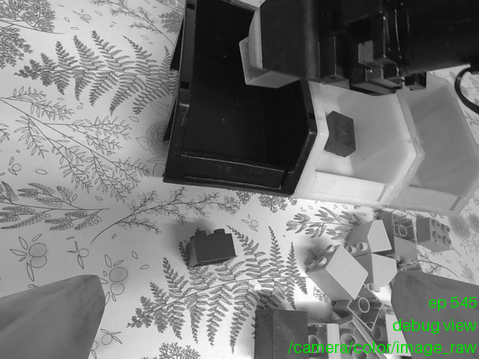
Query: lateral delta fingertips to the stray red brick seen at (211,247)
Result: 2.6 cm to the left.
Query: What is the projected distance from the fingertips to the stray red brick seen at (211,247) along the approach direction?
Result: 11.0 cm.
